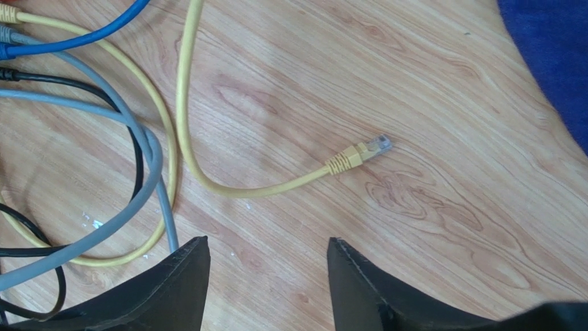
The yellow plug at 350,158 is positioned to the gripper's right.
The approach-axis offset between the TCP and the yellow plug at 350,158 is 0.09 metres.
